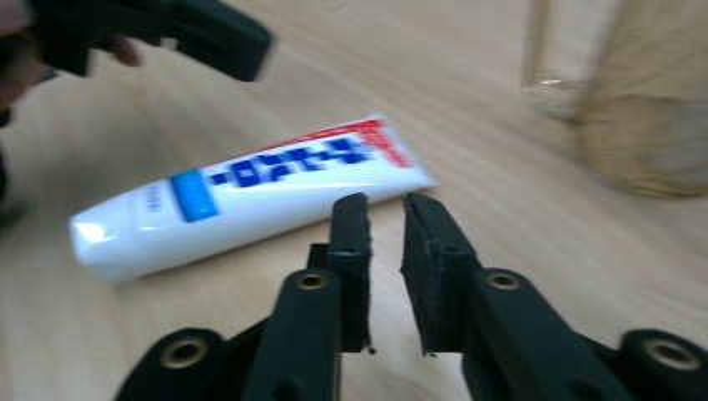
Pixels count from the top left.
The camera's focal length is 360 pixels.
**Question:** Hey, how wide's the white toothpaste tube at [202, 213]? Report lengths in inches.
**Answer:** 1.5 in

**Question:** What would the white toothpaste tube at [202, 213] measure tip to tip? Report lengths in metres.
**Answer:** 0.155 m

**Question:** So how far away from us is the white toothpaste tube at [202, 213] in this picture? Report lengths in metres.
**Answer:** 0.155 m

